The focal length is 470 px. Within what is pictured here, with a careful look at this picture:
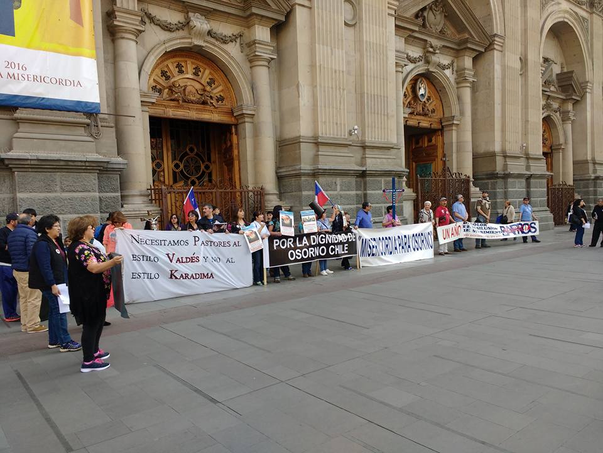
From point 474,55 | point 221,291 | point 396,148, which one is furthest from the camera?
point 474,55

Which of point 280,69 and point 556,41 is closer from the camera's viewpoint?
point 280,69

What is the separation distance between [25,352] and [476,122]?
68.6 ft

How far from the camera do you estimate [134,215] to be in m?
11.5

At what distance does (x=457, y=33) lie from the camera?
68.9 feet

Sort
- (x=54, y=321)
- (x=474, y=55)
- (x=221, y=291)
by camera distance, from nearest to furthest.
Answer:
(x=54, y=321) → (x=221, y=291) → (x=474, y=55)

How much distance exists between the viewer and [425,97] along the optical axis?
2036 cm

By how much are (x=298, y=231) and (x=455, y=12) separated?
13.0 m

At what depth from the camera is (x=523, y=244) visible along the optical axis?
1680 centimetres

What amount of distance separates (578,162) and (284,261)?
1027 inches

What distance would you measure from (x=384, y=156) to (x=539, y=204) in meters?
11.5

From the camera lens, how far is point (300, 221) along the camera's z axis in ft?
47.5

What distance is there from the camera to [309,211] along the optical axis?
11.2 metres

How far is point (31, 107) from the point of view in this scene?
971 centimetres

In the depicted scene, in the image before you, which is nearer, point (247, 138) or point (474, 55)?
point (247, 138)

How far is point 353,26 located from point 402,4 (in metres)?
3.88

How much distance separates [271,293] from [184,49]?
8125 millimetres

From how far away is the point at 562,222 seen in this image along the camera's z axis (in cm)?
2636

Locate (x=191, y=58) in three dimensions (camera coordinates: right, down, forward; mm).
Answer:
(-3223, -4940, 13742)

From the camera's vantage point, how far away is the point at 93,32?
10.6 meters

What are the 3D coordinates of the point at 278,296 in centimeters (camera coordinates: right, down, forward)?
(-44, 133, 896)

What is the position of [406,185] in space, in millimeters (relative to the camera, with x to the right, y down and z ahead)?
(5012, -1930, 22266)

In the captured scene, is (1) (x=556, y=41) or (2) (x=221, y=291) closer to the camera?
(2) (x=221, y=291)
